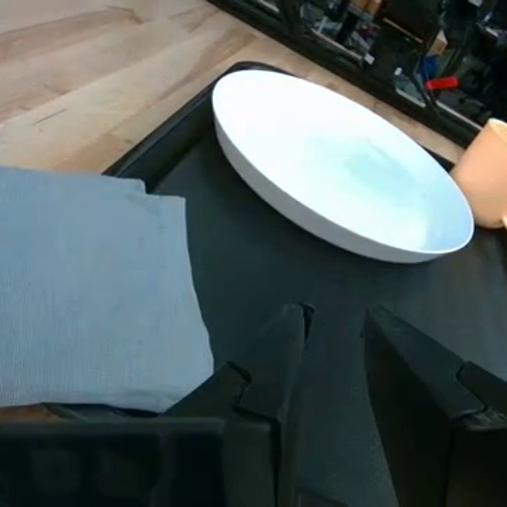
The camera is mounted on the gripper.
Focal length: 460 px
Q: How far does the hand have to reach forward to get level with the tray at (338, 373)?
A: 11.6 cm
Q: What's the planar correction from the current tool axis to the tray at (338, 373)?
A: right by 1.0 cm / down by 9.3 cm
